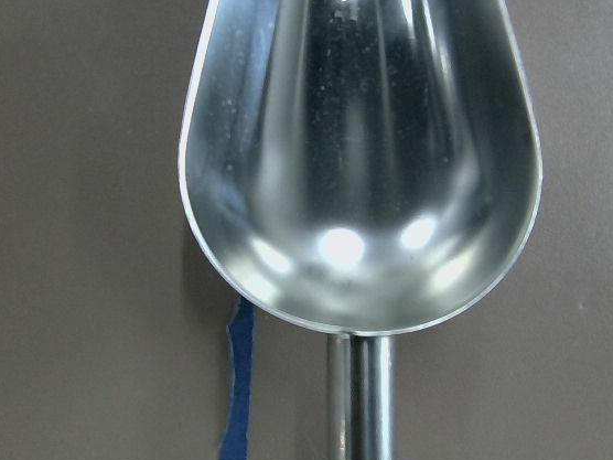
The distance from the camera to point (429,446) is 183 millimetres.
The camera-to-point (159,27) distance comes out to 178 millimetres.
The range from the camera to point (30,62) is 177 millimetres.
